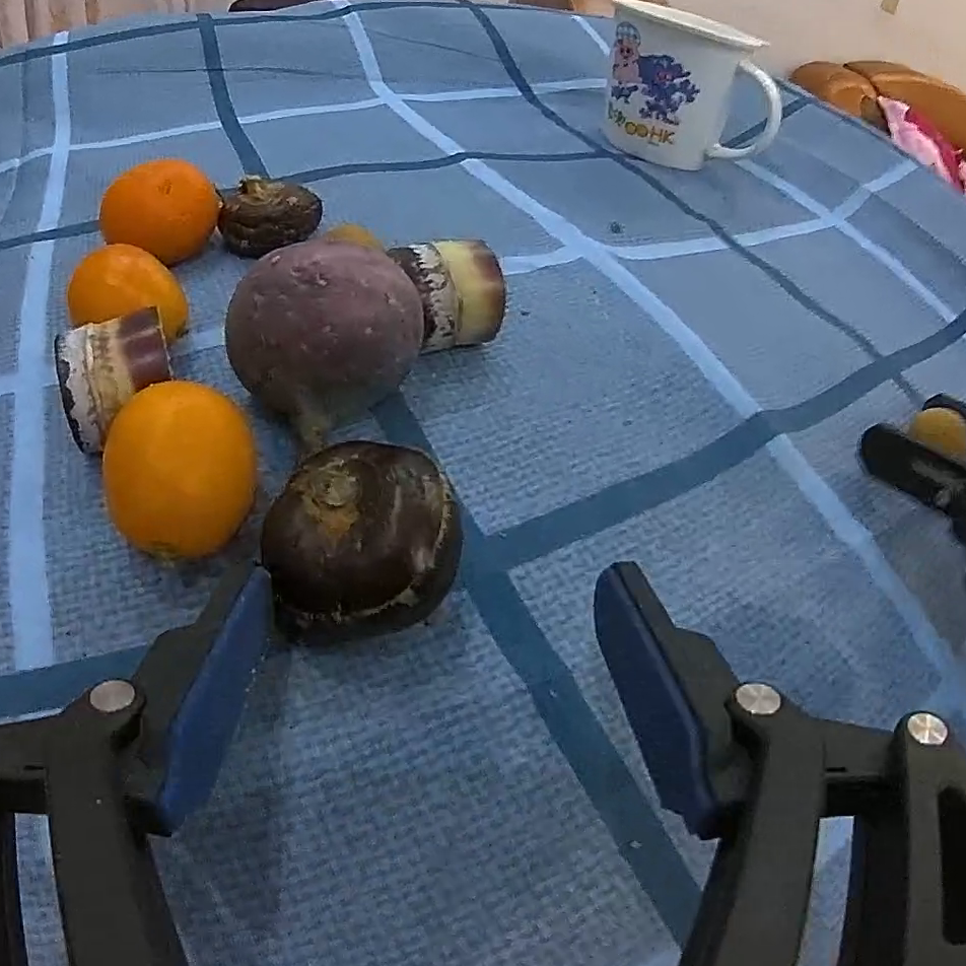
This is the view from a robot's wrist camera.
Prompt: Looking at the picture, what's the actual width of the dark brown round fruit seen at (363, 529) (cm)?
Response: It's about 4.0 cm across.

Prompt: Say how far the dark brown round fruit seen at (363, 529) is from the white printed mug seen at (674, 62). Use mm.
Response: Best guess: 331 mm.

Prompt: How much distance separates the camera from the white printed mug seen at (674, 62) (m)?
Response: Somewhere near 0.301 m.

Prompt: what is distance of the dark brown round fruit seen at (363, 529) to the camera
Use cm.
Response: Its depth is about 11.4 cm.

